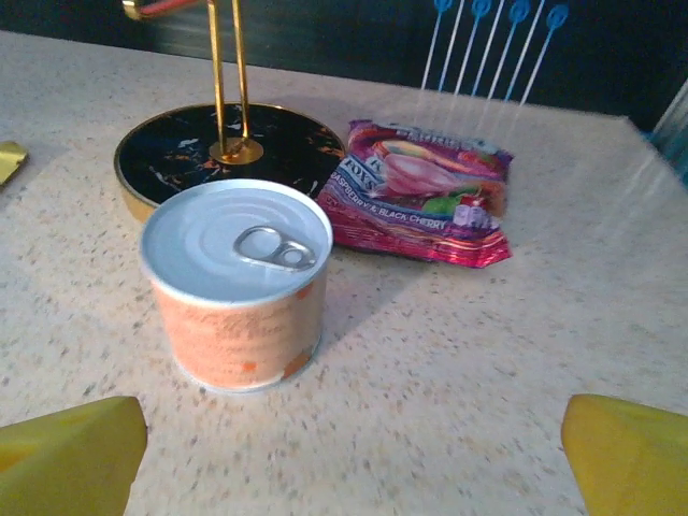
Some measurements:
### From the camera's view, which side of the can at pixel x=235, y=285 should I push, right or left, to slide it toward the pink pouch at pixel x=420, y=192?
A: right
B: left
B: left

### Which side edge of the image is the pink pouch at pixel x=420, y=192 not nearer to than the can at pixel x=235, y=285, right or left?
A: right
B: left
B: left

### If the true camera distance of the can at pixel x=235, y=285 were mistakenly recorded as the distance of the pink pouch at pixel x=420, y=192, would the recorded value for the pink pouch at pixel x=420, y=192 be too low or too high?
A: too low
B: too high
A: too low

